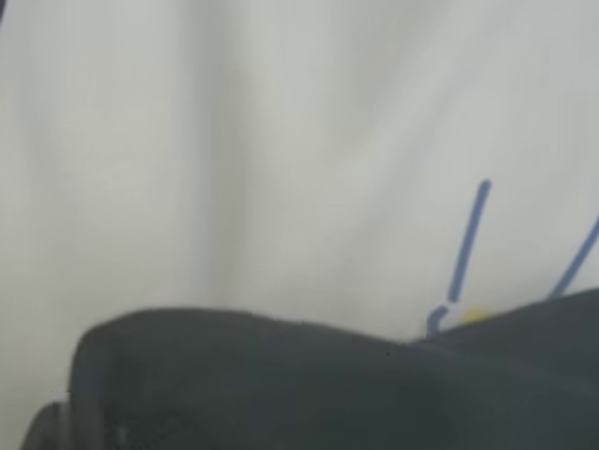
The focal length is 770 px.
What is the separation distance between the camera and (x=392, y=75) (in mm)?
149

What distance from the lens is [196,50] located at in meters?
0.143

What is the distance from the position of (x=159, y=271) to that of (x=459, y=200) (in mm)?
52

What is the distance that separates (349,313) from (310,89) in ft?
0.130

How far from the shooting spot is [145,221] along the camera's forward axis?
13.3 centimetres

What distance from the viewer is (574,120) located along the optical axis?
0.155 metres

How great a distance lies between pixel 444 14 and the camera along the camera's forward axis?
15.5 cm

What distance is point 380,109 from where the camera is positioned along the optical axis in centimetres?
14.7

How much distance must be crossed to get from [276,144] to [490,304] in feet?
0.145

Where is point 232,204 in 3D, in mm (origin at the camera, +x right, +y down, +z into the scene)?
(-11, -3, 137)

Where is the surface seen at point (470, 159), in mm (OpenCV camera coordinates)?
(27, -10, 148)

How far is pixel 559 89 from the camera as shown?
0.156 meters

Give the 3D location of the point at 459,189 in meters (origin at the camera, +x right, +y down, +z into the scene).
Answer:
(0.026, -0.005, 0.146)

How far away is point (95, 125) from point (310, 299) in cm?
4.7

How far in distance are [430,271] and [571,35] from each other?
0.050 m

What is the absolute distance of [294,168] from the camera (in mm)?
141

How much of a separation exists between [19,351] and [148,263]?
27mm

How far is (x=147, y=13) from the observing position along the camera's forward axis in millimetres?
143
